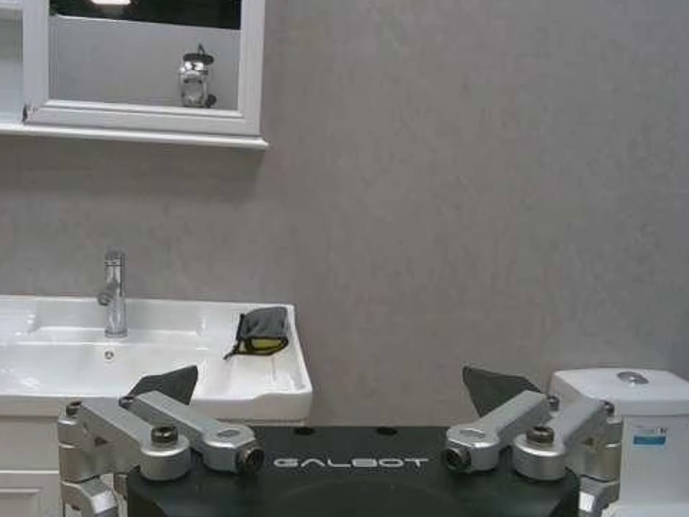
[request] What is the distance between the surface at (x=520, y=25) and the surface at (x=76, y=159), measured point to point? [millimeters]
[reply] I get 1017 mm.
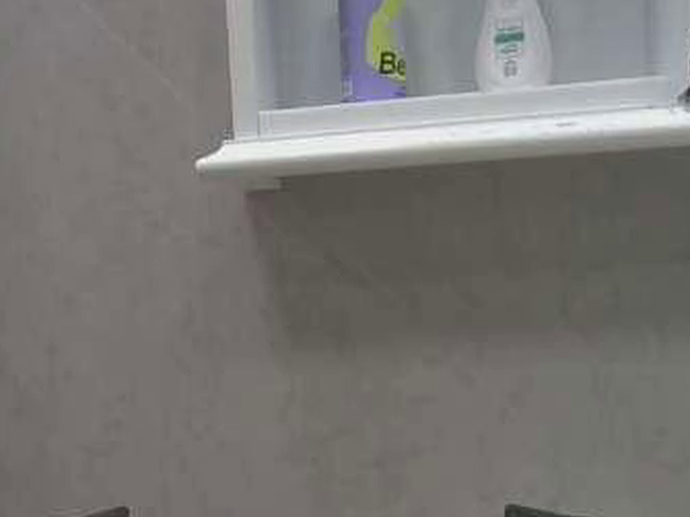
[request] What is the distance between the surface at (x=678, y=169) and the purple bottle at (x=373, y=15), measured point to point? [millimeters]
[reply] I get 238 mm.
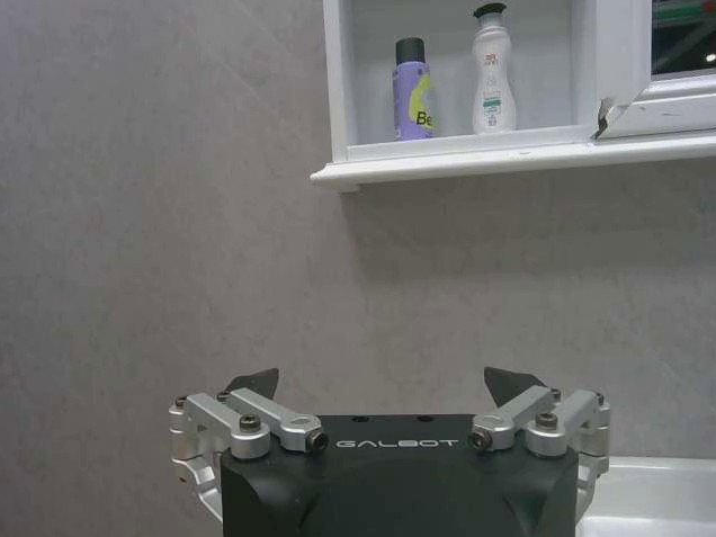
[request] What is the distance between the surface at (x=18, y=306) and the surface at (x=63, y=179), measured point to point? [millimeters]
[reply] I get 223 mm.
